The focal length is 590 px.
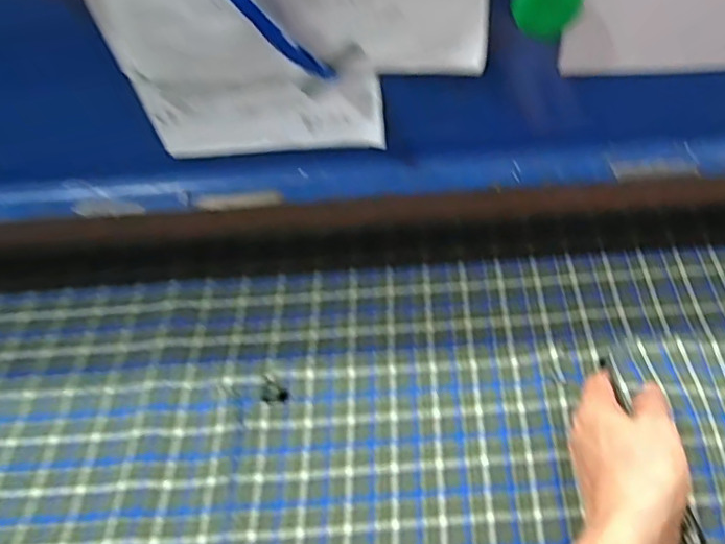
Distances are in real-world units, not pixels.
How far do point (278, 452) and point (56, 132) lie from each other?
0.271 m

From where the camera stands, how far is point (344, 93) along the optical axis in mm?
396

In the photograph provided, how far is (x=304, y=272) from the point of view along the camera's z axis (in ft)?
1.773

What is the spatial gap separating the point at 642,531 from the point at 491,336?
20.1 cm

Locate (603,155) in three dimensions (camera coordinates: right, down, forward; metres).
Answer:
(0.178, -0.086, 0.412)

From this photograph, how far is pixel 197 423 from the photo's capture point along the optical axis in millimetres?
462

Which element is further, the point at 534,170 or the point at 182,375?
the point at 182,375

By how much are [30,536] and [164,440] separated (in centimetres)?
10.0

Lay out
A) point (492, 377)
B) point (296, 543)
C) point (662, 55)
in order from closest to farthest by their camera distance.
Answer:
1. point (662, 55)
2. point (296, 543)
3. point (492, 377)

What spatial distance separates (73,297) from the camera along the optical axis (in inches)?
22.16

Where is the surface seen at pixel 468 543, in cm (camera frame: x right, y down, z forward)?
(7.1, 17.9, 37.7)

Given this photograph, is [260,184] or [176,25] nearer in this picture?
[176,25]

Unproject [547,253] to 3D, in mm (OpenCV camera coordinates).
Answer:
(168, -17, 510)

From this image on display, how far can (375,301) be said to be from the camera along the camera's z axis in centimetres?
50.9

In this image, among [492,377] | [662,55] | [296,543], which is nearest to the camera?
[662,55]

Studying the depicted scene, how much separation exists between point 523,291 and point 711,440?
183 mm

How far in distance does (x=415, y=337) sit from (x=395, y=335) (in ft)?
0.055

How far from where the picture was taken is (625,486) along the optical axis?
0.307 m

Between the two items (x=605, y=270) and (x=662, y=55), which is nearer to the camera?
(x=662, y=55)

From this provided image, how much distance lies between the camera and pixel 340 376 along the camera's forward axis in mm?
466

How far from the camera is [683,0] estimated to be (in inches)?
13.06

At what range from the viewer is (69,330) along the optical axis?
543mm

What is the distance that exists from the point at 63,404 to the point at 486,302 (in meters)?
0.346
